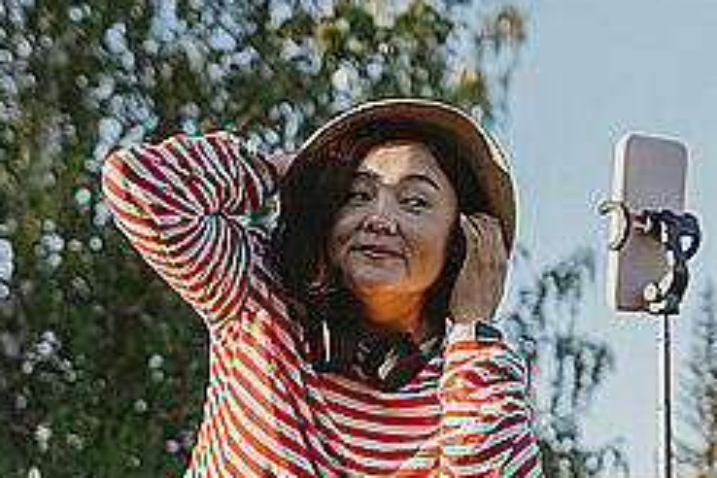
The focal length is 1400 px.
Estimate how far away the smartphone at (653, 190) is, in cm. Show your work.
Opposite edges: (654, 136), (639, 311)
Actual size across the line of sight ≈ 27.3 cm
Size in pixels = sqrt((654 - 639)^2 + (311 - 136)^2) = 176 px
Depth = focal length * actual size / size in pixels = 1400 * 27.3 / 176 = 217.2 cm
